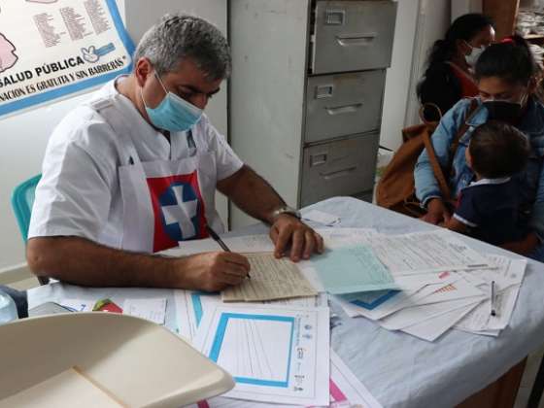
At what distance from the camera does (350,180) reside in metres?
2.55

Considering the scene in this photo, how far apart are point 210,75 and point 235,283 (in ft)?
1.79

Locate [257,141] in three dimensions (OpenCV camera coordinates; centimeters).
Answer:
(-8, -33, 254)

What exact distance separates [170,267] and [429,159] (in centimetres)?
124

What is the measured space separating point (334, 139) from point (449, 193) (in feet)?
2.24

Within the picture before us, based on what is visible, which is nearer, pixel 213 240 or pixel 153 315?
pixel 153 315

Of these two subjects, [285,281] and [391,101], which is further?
[391,101]

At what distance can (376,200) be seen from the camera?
2153mm

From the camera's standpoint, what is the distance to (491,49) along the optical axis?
5.72ft

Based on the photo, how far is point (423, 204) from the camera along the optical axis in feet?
6.17

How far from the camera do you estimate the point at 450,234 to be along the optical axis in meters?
1.35

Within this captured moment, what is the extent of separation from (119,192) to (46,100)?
1.09 m

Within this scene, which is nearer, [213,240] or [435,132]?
[213,240]

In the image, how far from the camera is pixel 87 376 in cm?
70

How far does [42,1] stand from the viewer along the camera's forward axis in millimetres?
1966

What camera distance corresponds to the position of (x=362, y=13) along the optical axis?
2190 mm

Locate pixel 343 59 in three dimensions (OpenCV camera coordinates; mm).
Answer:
(319, -650, 2220)

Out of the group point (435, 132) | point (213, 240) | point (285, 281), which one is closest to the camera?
point (285, 281)

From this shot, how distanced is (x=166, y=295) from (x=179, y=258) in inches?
3.5

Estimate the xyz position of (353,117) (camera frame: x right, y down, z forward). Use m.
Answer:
(0.39, -0.42, 2.40)

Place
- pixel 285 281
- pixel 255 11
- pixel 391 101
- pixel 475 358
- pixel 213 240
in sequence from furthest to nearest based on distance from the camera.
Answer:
pixel 391 101
pixel 255 11
pixel 213 240
pixel 285 281
pixel 475 358

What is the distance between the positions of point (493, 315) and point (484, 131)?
2.75 ft

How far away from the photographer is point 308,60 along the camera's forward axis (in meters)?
2.15
